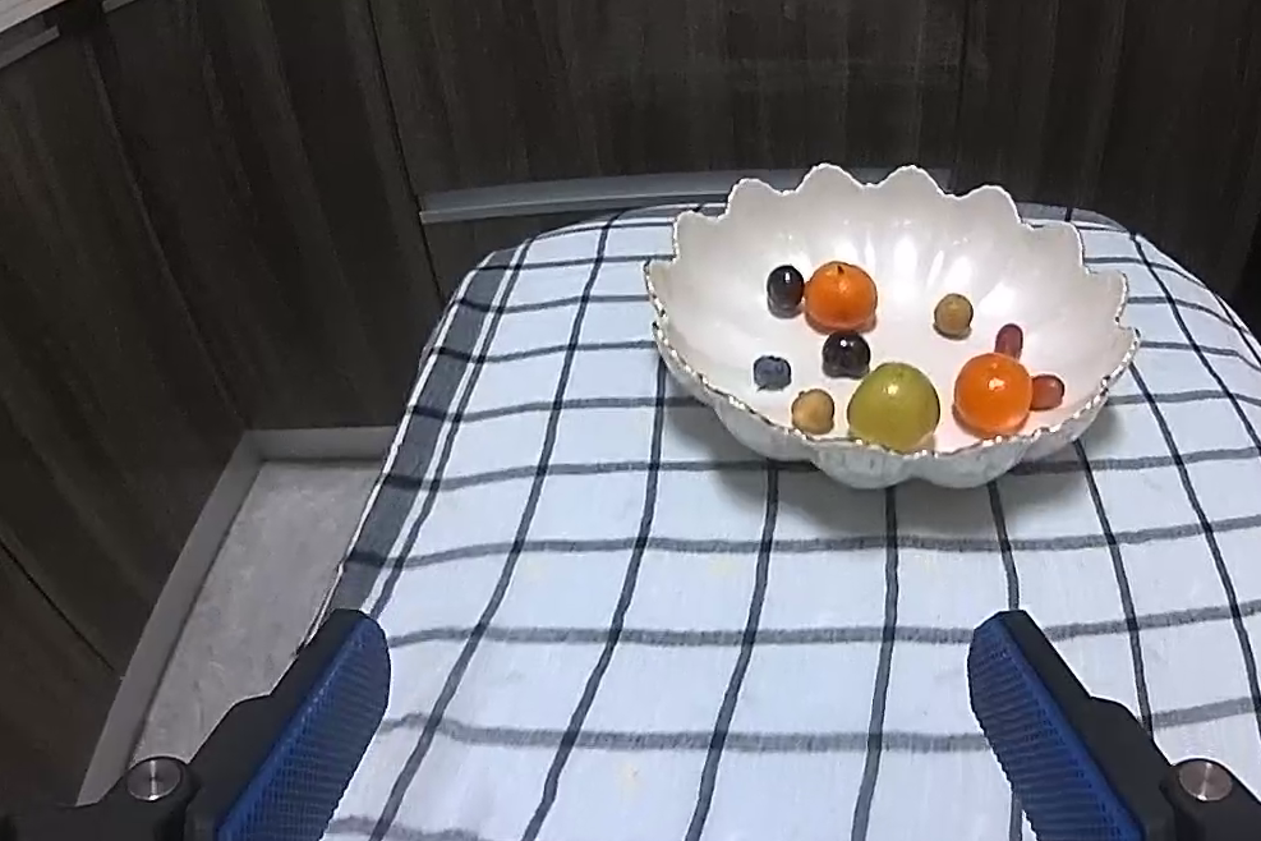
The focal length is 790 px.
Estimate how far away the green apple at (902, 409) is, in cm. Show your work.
Real span ≈ 4.5 cm
Endpoints: (855, 392), (937, 422)
Span in the image = √((937 - 855)² + (422 - 392)²) = 87 px
Distance = focal length · real span / span in the image = 790 · 4.5 / 87 = 40.9 cm
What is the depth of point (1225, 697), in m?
0.28
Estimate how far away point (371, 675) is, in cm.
10.0
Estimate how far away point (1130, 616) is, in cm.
31.9
